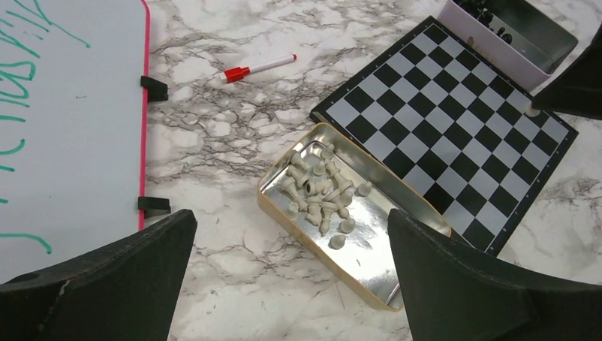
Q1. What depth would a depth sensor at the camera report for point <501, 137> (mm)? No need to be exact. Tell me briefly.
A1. 440 mm or so.

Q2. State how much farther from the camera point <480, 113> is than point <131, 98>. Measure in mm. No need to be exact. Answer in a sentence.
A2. It's 87 mm farther away.

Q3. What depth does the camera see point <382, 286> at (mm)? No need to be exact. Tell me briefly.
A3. Somewhere near 355 mm.

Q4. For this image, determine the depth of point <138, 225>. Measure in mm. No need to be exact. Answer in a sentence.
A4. I'd estimate 326 mm.

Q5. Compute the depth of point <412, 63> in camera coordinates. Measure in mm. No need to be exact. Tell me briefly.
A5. Looks like 470 mm.

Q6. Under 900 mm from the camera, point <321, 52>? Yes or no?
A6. Yes

